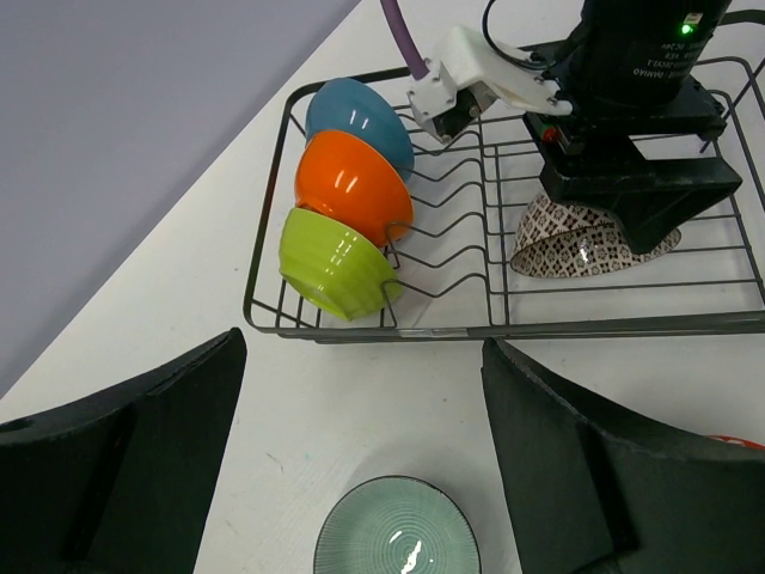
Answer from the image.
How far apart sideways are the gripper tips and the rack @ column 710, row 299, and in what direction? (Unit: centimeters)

Roughly 27.5cm to the right for the rack @ column 710, row 299.

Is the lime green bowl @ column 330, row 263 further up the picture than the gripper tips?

Yes.

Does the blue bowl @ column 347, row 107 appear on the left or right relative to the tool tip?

Pretty sure it's left.

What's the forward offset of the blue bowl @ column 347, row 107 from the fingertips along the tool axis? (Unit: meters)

0.294m from the fingertips.

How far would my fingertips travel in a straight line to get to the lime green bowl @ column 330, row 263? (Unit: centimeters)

Something like 20.8cm.

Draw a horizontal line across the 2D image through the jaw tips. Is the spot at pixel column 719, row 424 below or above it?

The spot at pixel column 719, row 424 appears below the jaw tips in the 2D image.

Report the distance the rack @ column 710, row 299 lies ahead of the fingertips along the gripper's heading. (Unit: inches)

Around 6.2in forward.

